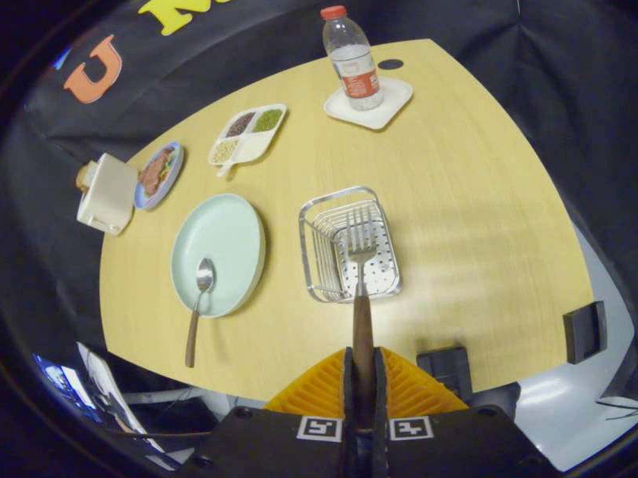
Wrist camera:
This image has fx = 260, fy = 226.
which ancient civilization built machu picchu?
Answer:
the inca built it.
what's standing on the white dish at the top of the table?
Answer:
it's a clear plastic bottle with a red cap.
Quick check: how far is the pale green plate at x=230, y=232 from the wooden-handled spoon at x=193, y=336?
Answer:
about 0.189 meters
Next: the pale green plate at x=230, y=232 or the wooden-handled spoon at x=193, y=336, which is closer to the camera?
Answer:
the wooden-handled spoon
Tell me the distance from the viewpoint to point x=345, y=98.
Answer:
about 0.397 meters
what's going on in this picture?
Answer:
a gripper is holding a fork over a metal basket on a light wooden table, with dishes, a bottle and a toaster around it.
